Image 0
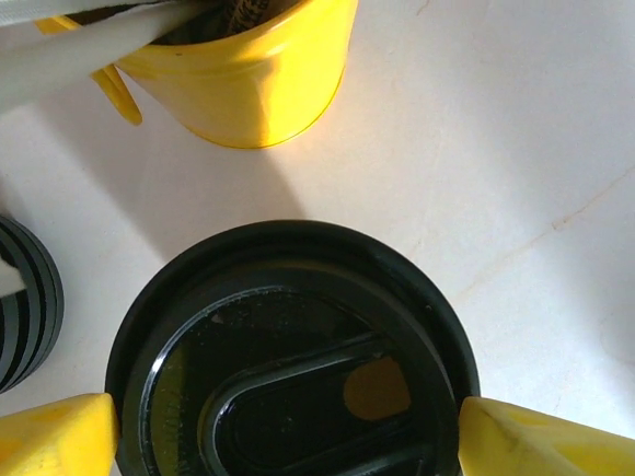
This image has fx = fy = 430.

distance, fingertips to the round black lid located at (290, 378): 1.0cm
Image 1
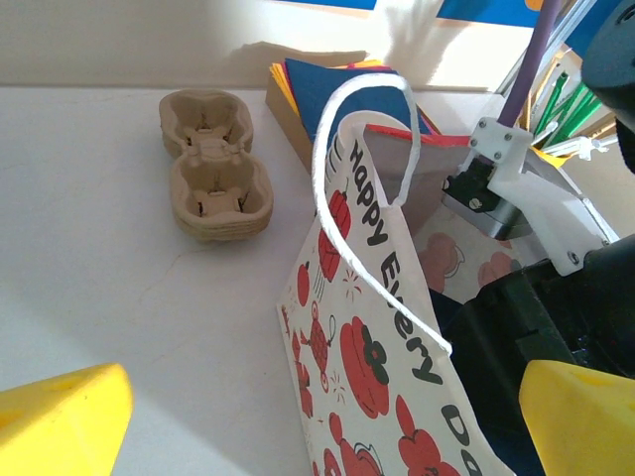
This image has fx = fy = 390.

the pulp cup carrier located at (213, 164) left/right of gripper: Left
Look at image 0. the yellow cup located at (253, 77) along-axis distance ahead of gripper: 5.5cm
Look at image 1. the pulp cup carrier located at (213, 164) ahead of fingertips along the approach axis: 36.0cm
